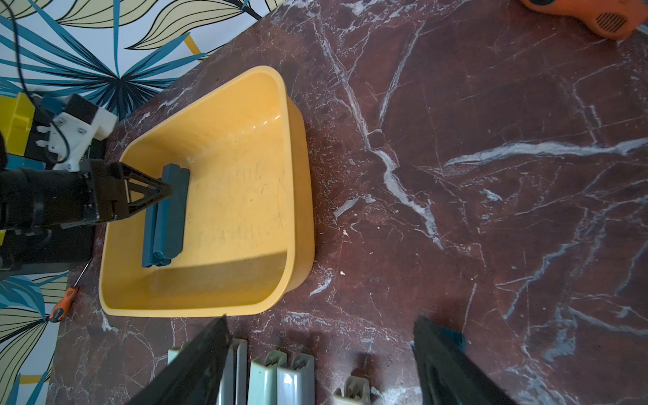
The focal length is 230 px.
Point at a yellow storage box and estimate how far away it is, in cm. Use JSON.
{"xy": [235, 137], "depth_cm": 35.9}
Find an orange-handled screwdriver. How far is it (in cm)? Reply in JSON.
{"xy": [59, 311], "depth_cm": 51.3}
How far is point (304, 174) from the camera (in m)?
0.246
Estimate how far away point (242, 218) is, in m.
0.322
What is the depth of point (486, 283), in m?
0.188
